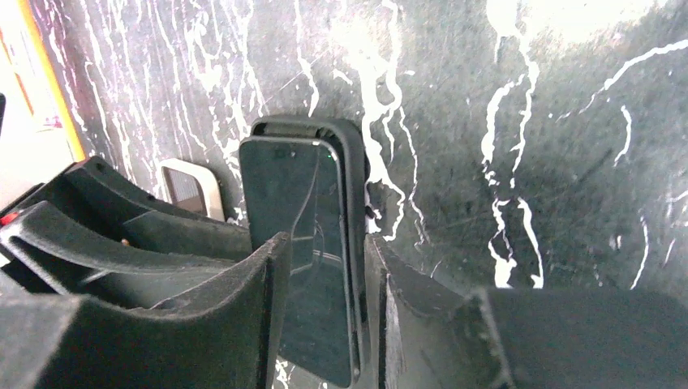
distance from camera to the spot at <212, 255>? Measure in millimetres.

Its depth is about 223 mm.

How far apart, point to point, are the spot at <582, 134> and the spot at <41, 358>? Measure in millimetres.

roughly 132 mm

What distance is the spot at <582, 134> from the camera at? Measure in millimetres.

Approximately 109 mm.

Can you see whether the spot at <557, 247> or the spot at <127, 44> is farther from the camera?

The spot at <127, 44> is the more distant one.

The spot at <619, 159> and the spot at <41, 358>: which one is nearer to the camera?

The spot at <41, 358> is in front.

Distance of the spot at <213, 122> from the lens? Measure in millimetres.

About 239 mm.

